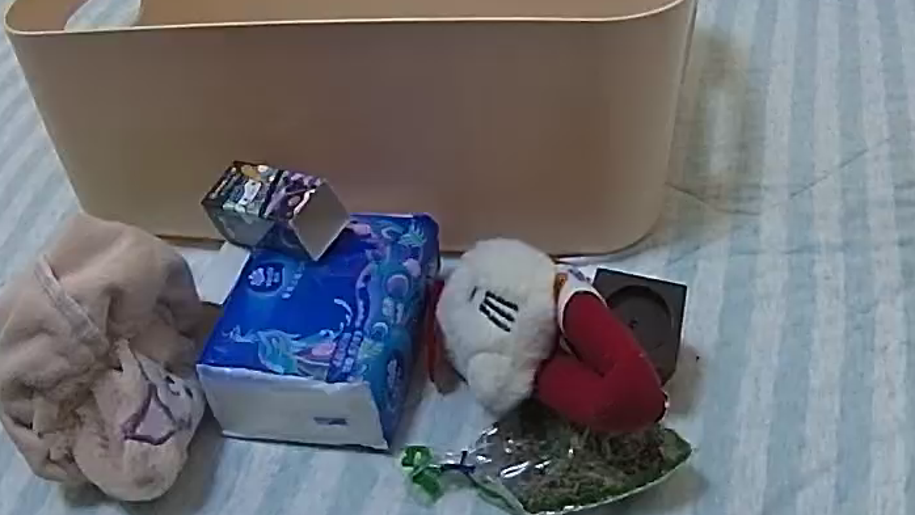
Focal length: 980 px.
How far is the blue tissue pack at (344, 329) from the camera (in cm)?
35.6
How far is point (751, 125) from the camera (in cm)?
47.5
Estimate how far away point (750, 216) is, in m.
0.426
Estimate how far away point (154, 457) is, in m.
0.305
